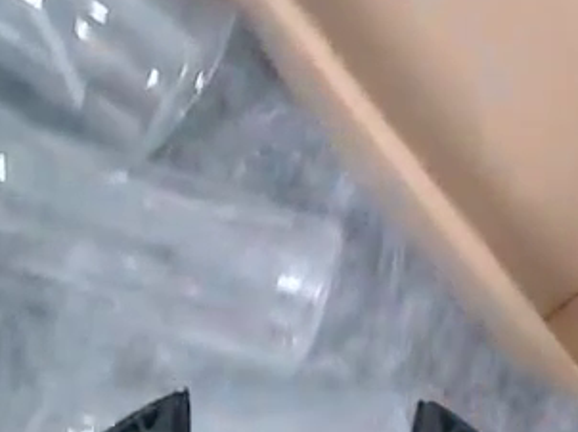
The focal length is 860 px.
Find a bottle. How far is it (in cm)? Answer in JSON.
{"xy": [150, 251], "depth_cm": 24.4}
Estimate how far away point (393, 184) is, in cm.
20.9
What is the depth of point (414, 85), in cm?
24.8
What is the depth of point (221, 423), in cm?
25.1
